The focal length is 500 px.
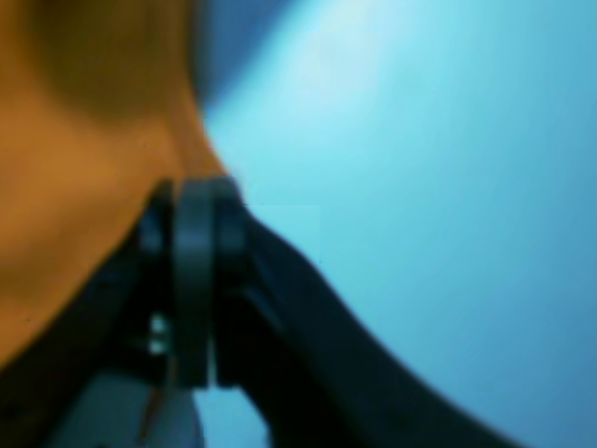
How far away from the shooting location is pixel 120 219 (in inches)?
5.56

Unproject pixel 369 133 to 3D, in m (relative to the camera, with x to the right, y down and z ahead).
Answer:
(0.021, -0.028, 0.164)

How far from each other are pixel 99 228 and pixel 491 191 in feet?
0.402

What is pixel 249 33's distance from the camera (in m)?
0.159

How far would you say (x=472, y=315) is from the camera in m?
0.166

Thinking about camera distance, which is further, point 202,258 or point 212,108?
point 212,108

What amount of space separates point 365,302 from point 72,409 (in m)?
0.114

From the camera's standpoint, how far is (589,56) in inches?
7.12

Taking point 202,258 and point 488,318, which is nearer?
point 202,258

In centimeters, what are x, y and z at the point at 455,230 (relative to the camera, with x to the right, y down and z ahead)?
(4.7, 0.2, 16.7)

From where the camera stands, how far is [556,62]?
17.8 cm

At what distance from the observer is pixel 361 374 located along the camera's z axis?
6.5 cm

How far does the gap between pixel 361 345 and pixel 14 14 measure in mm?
138

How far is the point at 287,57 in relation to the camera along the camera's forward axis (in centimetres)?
16.1

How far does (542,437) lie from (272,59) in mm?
145

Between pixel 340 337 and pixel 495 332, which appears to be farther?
pixel 495 332

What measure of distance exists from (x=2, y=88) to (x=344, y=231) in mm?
113

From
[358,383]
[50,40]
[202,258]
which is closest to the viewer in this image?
[358,383]

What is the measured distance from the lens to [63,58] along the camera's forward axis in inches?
5.54

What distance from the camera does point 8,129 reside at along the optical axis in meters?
0.136

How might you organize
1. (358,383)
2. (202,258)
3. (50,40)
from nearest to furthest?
(358,383) → (202,258) → (50,40)

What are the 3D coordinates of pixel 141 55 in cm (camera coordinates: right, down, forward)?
(-4.8, -5.2, 14.8)

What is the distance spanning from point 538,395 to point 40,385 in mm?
157
